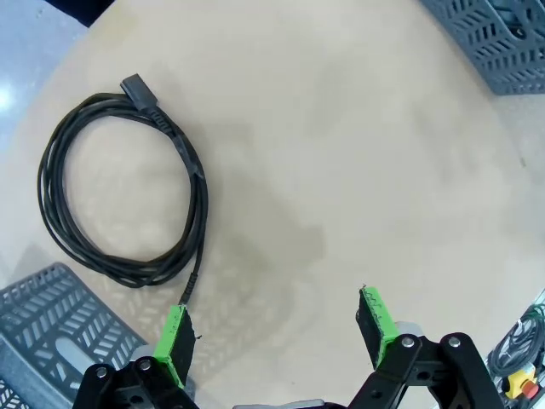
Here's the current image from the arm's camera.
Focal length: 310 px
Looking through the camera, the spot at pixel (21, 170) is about 23.1 centimetres away.
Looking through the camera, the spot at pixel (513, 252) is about 28.5 centimetres away.
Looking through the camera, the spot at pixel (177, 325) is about 11.8 centimetres away.
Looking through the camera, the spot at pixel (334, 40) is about 23.3 centimetres away.
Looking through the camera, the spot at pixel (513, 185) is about 26.9 centimetres away.
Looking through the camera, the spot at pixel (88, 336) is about 21.1 centimetres away.
